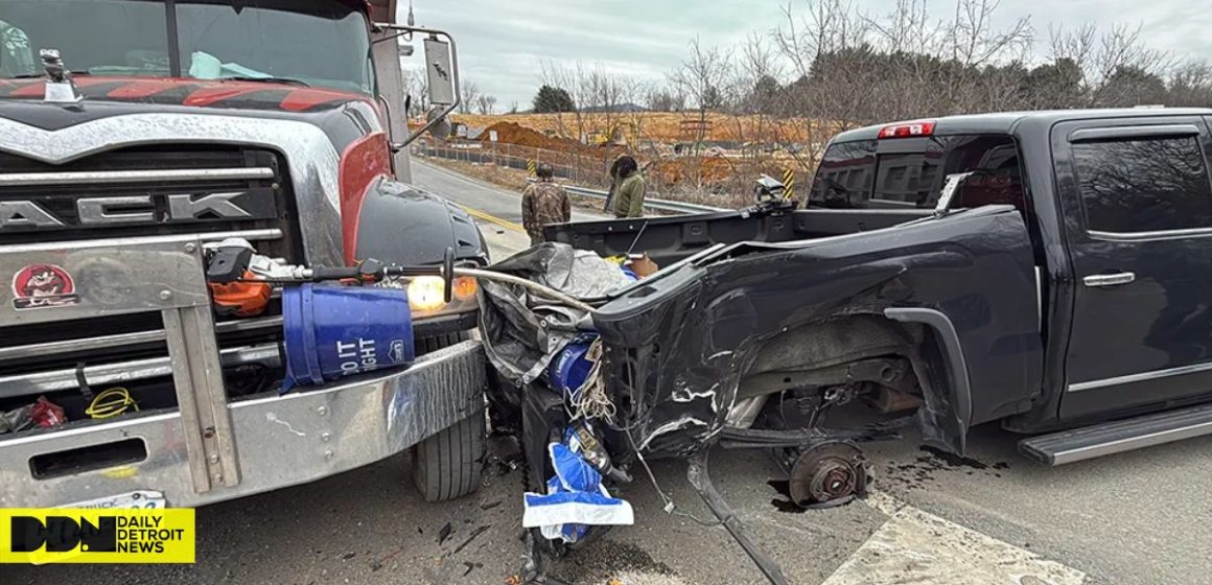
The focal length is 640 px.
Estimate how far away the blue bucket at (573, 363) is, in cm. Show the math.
Opposite edges: (593, 337), (554, 390)
Physical size ≈ 26.7 cm
Size in the image = sqrt((593 - 554)^2 + (390 - 337)^2) = 66 px
Distance = focal length * physical size / size in the image = 640 * 26.7 / 66 = 258.9 cm
